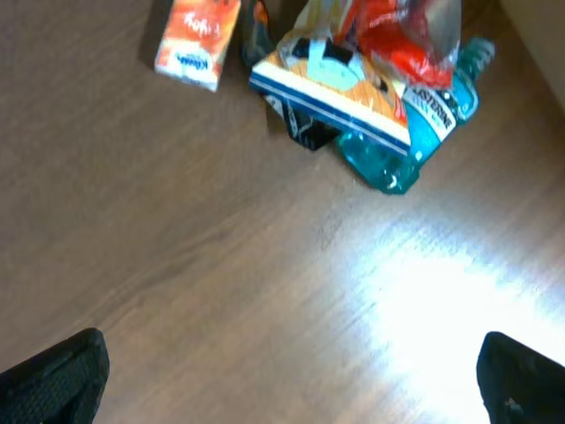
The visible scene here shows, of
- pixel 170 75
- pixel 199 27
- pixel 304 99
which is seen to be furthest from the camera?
pixel 170 75

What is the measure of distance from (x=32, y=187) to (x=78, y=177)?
0.037 m

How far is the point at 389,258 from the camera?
0.392 metres

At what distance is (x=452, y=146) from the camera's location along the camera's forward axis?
15.75 inches

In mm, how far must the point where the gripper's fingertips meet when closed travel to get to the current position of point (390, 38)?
258

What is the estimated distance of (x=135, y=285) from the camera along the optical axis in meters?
0.343

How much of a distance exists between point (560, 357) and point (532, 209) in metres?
0.186

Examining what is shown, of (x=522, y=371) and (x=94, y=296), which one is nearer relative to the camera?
(x=522, y=371)

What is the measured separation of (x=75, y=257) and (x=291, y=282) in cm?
19.3

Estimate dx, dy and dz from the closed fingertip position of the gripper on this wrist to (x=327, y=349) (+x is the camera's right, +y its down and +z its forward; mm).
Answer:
(44, 104, 289)

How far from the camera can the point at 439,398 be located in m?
0.415

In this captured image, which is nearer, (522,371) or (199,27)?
(522,371)

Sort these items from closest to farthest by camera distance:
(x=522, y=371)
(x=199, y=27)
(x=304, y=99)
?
(x=522, y=371) < (x=304, y=99) < (x=199, y=27)

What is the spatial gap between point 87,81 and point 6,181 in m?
0.106

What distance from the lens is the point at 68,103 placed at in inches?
12.77

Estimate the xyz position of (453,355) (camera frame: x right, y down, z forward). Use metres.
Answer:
(0.189, 0.158, 0.416)

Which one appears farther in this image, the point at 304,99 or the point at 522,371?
the point at 304,99

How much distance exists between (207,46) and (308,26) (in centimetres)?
8.8

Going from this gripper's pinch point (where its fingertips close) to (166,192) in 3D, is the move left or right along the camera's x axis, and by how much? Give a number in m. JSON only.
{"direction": "left", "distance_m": 0.105}

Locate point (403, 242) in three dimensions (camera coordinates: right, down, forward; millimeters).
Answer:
(126, 31, 394)

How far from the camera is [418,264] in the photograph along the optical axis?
0.400m

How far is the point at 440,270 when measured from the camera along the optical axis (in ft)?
1.330

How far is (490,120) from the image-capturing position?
0.408 m

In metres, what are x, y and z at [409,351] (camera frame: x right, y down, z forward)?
(0.135, 0.149, 0.403)

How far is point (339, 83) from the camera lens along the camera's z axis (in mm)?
290

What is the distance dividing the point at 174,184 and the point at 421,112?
23.4 cm

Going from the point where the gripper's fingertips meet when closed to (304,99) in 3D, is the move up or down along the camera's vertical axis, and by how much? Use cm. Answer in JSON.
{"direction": "up", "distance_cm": 12.0}
